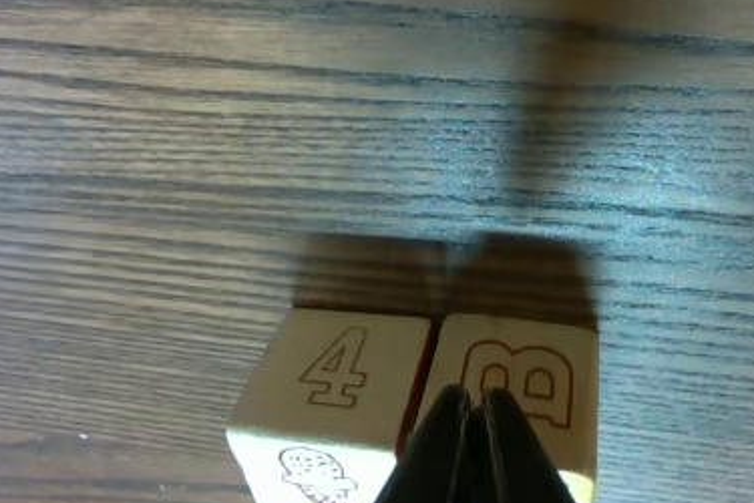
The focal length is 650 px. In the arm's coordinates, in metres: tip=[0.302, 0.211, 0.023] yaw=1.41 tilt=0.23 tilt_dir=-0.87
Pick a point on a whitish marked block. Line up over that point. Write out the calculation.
Whitish marked block: at (314, 427)
Spot straight below the gripper: (497, 281)
Gap right in the picture ≈ -0.027 m
Gap up in the picture ≈ -0.011 m
Picture right, in the arm's axes = (cos(yaw), sin(yaw)) = (cos(1.41), sin(1.41)) = (0.160, 0.987)
Picture up, in the arm's axes = (-sin(yaw), cos(yaw)) = (-0.987, 0.160)
Move = gap right × picture right + gap up × picture up = -0.027 × (0.160, 0.987) + (-0.011) × (-0.987, 0.160) = (0.007, -0.028) m
Goal = tip + move = (0.302, 0.211) + (0.007, -0.028) = (0.309, 0.183) m
Length of the move = √(0.007² + (-0.028)²) = 0.029 m
Lined up to begin with (within 0.02 m)? 0.029 ≥ 0.02, so no
